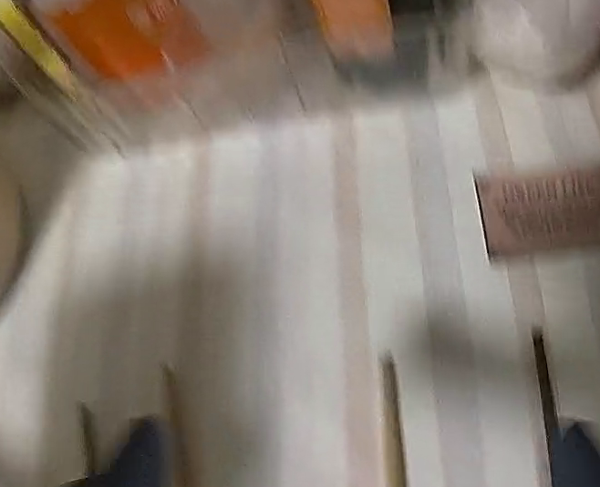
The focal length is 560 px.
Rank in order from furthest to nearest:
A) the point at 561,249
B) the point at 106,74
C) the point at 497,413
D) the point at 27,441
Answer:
the point at 106,74, the point at 27,441, the point at 561,249, the point at 497,413

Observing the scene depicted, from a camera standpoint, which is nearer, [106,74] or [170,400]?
[170,400]

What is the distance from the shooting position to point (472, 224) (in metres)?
0.261

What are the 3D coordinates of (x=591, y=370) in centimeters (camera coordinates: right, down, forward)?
(12.4, 5.4, 21.5)

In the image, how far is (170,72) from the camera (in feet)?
0.948

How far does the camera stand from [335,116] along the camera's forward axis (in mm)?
312

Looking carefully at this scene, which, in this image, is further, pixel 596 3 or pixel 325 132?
pixel 325 132

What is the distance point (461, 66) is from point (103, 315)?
0.234 metres

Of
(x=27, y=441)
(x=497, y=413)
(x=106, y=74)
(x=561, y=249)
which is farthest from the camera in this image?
(x=106, y=74)

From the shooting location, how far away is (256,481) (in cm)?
23.2

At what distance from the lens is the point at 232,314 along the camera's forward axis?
0.895 feet

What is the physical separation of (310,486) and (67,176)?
25.0 cm

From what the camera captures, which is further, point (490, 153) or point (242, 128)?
point (242, 128)

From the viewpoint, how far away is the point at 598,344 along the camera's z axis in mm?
218

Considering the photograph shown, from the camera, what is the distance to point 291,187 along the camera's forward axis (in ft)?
0.975

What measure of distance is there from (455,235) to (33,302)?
24.2cm

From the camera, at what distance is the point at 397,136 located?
0.967ft

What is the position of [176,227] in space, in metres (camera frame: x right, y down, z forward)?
(-0.068, -0.009, 0.306)

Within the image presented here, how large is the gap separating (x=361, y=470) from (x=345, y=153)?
162 millimetres

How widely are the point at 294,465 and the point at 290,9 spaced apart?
0.223 metres

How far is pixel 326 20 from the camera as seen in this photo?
0.889 ft

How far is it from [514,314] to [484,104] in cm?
12.1

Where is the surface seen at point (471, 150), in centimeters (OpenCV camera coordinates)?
(8.8, -4.9, 28.0)
